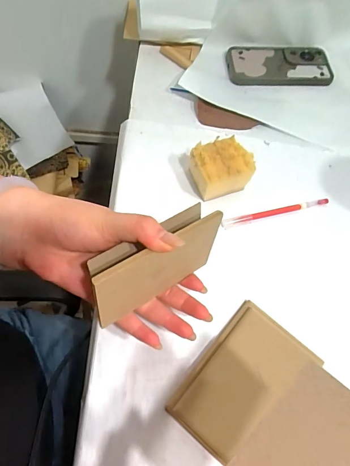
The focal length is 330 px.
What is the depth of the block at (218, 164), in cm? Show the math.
Opposite edges: (191, 175), (253, 156)
Real size across the view ≈ 8.2 cm
Size in pixels = sqrt((253 - 191)^2 + (175 - 156)^2) = 65 px
Depth = focal length * real size / size in pixels = 330 * 8.2 / 65 = 41.6 cm
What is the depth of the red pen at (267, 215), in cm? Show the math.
Opposite edges: (221, 224), (328, 200)
Real size across the view ≈ 13.6 cm
Size in pixels = sqrt((328 - 221)^2 + (224 - 200)^2) = 110 px
Depth = focal length * real size / size in pixels = 330 * 13.6 / 110 = 40.8 cm
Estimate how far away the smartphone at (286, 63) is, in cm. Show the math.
Opposite edges: (226, 66), (331, 67)
Real size across the view ≈ 17.3 cm
Size in pixels = sqrt((331 - 226)^2 + (67 - 66)^2) = 105 px
Depth = focal length * real size / size in pixels = 330 * 17.3 / 105 = 54.4 cm
